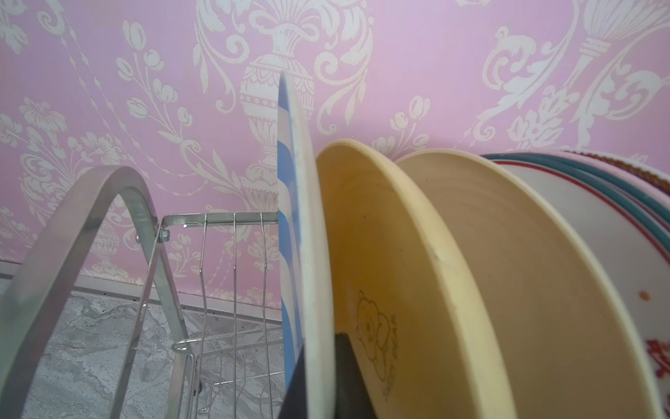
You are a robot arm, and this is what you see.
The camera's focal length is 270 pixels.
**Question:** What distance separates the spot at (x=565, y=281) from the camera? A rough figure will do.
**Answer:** approximately 4 inches

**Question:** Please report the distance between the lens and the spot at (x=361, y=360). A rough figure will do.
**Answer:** approximately 7 inches

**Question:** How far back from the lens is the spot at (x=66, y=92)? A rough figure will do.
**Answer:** approximately 11 inches

